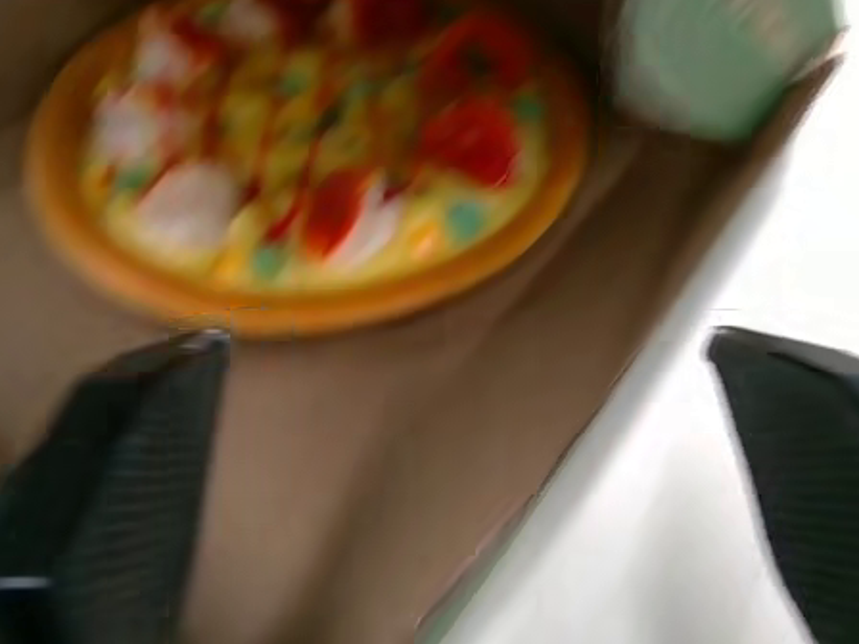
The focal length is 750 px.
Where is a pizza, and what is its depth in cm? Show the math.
Position in the image: (303, 137)
Opposite edges: (25, 149), (591, 149)
Apparent size = 591 - 25 = 566 px
Actual size ≈ 16.8 cm
Distance from the camera = focal length × actual size / apparent size = 750 × 16.8 / 566 = 22.3 cm
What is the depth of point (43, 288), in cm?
20.8
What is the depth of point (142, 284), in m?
0.192
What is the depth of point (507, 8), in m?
0.257
